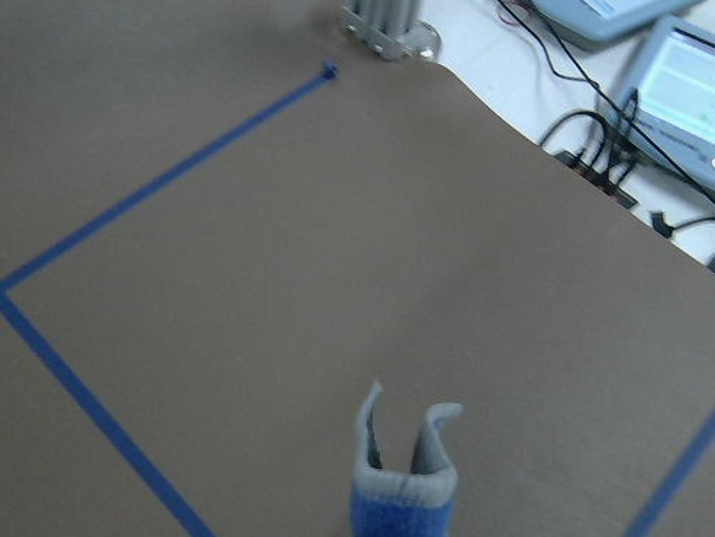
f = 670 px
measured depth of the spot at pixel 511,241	51.2 centimetres
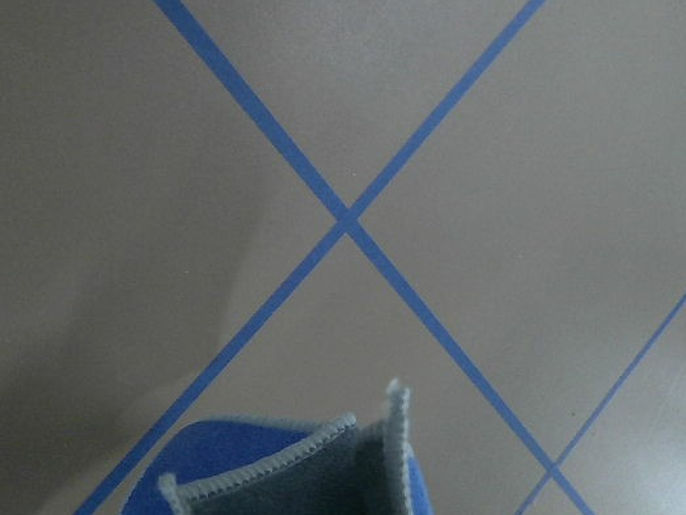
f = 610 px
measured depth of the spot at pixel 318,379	40.4 centimetres
